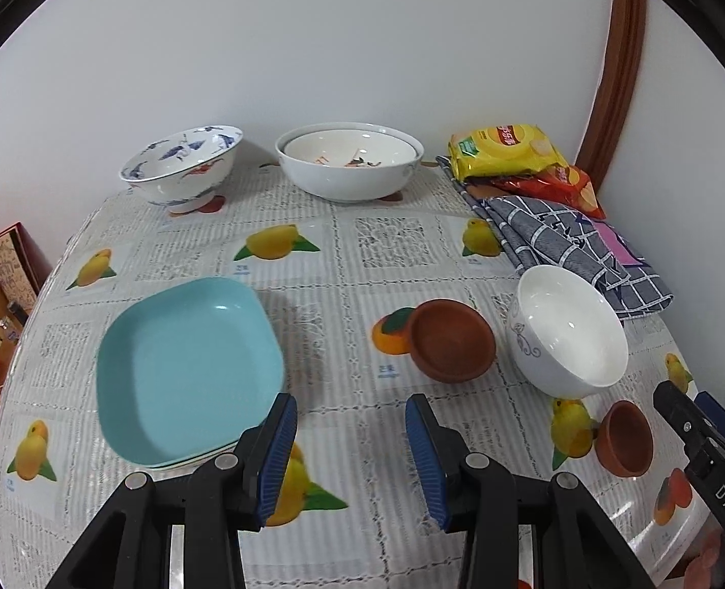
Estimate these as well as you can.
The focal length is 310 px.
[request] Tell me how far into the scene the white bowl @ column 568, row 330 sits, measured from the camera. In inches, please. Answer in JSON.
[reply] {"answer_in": 9.7}
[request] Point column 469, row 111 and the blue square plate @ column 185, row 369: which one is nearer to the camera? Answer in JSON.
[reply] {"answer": "blue square plate @ column 185, row 369"}
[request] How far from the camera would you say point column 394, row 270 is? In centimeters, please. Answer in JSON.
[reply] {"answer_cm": 30.8}
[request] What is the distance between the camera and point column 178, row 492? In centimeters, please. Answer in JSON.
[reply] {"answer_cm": 6.1}
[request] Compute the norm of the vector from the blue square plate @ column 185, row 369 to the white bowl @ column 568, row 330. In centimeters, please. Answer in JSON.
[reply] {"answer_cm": 33.2}
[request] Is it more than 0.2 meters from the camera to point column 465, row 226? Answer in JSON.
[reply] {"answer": true}
